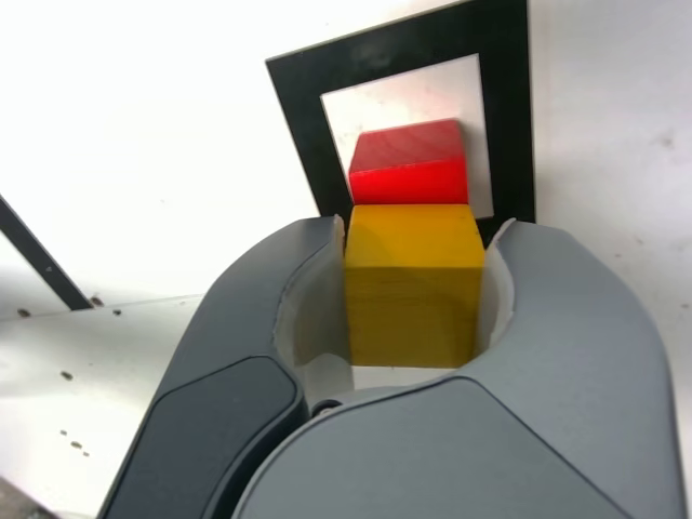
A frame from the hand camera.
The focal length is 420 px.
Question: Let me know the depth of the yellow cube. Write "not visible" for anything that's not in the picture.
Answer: Around 11.6 centimetres.

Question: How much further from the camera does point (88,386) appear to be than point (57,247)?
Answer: It's 8.8 centimetres deeper.

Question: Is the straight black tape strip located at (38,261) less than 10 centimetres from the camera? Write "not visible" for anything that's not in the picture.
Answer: No

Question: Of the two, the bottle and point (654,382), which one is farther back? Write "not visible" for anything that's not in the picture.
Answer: not visible

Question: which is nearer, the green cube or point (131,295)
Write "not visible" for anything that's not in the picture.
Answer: not visible

